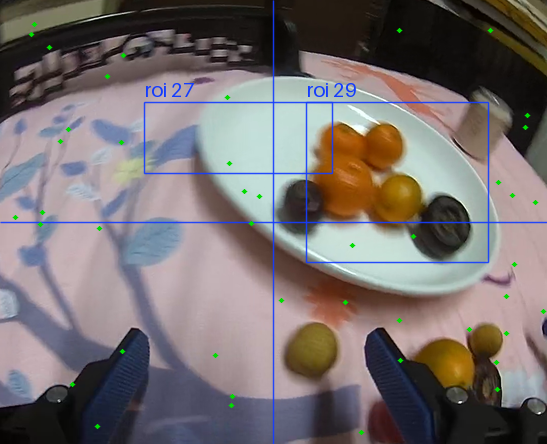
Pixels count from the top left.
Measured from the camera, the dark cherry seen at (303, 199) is 17.8 cm away.
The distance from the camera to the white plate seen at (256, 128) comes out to 26.0 cm.
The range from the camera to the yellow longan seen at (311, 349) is 13.3 cm.
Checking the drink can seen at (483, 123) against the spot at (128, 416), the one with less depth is the spot at (128, 416).
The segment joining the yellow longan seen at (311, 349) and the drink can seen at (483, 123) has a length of 37.6 cm.
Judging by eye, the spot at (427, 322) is 17.5 cm from the camera.
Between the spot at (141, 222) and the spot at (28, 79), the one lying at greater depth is the spot at (28, 79).
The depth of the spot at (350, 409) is 13.1 cm.
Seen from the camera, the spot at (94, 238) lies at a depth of 16.7 cm.
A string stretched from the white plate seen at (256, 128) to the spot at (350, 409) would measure 22.2 cm.
